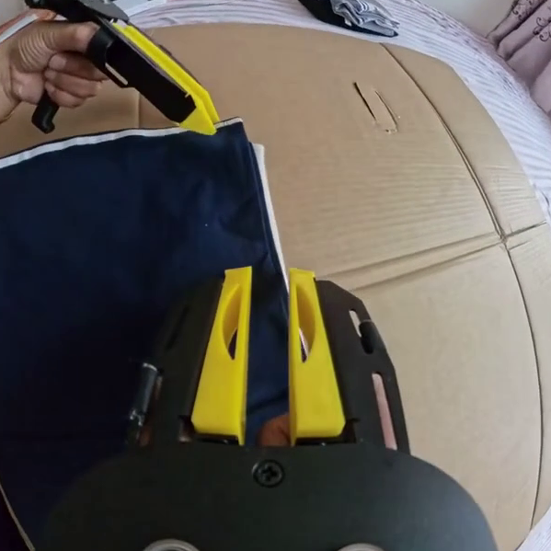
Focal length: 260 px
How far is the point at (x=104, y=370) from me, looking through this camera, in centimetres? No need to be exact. 21 centimetres
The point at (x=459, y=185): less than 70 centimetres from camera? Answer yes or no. yes
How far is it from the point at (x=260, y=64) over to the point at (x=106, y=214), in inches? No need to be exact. 16 inches
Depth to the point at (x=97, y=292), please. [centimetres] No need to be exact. 23 centimetres
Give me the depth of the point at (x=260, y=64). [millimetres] 403 millimetres
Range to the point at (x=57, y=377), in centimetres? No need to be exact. 20 centimetres
